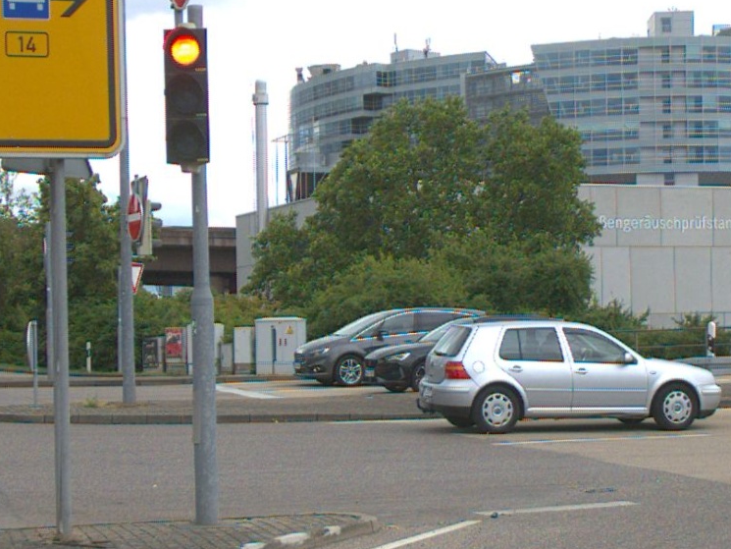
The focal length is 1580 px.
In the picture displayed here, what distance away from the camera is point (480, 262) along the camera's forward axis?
54.1m

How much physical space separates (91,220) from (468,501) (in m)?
44.8

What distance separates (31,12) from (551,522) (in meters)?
5.22

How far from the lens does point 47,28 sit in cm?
1022

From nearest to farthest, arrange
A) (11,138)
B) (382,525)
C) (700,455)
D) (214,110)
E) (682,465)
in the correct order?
(11,138) < (214,110) < (382,525) < (682,465) < (700,455)

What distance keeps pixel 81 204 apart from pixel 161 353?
7.03 metres

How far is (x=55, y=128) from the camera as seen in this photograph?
1016cm

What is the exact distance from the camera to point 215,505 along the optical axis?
44.2 feet

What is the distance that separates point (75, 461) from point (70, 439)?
106 inches

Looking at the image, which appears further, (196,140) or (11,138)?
(196,140)

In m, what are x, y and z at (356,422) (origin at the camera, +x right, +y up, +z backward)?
(-0.13, -2.06, -23.03)

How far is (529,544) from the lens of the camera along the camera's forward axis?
1081 cm

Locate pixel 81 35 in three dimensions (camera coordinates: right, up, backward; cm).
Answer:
(-183, 146, -1028)

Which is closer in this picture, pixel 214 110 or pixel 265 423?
pixel 214 110

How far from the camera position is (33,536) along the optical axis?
420 inches

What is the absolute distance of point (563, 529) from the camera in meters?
11.6

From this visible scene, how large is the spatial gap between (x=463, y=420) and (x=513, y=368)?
94 centimetres

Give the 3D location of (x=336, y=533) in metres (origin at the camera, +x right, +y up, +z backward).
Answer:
(-0.20, -1.69, -10.85)

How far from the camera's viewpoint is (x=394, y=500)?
540 inches

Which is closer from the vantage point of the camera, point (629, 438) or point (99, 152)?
point (99, 152)

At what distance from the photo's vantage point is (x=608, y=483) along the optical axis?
1475cm

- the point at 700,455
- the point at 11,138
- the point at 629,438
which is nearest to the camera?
the point at 11,138

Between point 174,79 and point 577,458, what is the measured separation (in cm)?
795
